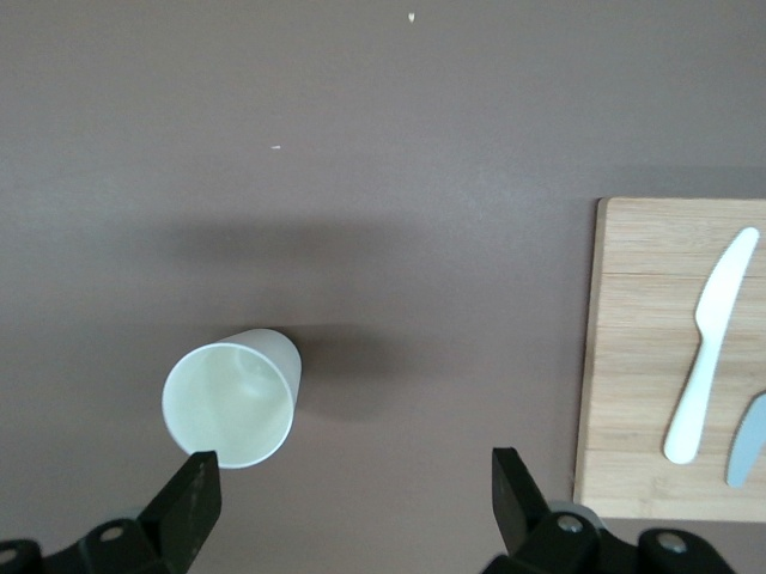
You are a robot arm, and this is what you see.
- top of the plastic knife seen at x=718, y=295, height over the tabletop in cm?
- 1.9 centimeters
